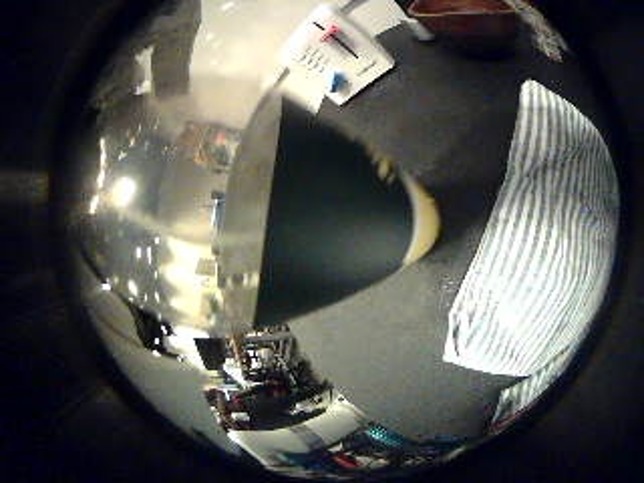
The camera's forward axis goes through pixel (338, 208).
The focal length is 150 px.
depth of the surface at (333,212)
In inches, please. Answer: The depth is 1.4 in.
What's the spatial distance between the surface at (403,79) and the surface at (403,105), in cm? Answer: That's roughly 7.2 cm.
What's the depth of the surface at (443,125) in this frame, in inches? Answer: The surface at (443,125) sits about 5.9 in away.
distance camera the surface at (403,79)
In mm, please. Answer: It's roughly 211 mm from the lens.
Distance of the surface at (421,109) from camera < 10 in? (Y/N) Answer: Y
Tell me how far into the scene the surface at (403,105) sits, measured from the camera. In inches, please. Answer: Roughly 8.0 in.
